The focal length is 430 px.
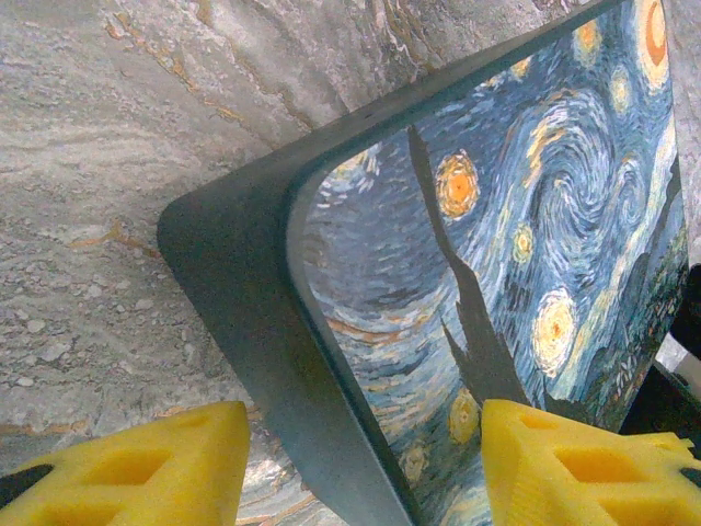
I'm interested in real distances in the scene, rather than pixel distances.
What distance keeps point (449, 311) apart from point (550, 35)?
0.07m

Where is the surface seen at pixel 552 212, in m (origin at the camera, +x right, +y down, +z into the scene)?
(0.048, -0.013, 0.104)

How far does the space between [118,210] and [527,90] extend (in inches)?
4.14

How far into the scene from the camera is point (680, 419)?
19.0 centimetres

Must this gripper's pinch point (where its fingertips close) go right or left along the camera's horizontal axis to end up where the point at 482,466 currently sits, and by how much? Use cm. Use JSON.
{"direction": "right", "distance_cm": 2.6}

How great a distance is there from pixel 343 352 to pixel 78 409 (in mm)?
84

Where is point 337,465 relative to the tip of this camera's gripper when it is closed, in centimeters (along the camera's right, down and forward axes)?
(-0.5, 1.0, 0.4)

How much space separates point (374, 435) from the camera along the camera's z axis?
73mm

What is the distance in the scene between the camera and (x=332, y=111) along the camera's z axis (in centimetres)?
15.4

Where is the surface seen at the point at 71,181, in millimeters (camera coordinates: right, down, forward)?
(-71, -20, 106)

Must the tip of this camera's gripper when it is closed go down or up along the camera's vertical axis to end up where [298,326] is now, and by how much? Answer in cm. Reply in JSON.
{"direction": "up", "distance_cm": 2.5}

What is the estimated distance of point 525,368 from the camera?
4.04 inches

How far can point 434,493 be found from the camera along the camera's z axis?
84 millimetres

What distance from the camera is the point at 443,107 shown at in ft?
0.26

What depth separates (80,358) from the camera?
0.357 feet

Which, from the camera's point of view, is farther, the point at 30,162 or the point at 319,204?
the point at 30,162

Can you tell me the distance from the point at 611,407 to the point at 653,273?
0.175ft

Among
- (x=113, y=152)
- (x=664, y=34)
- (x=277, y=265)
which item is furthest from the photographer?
(x=664, y=34)

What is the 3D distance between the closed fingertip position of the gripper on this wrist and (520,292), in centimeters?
4.7

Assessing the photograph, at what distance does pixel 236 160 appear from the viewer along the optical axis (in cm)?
13.2

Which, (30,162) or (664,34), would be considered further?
(664,34)

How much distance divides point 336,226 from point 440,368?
1.42 inches

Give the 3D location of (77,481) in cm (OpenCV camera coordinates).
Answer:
(-4.0, 3.1, 6.0)

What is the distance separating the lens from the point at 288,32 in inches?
5.55

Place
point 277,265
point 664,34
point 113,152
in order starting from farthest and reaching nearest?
1. point 664,34
2. point 113,152
3. point 277,265

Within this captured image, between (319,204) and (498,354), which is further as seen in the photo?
(498,354)

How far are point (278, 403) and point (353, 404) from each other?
46 mm
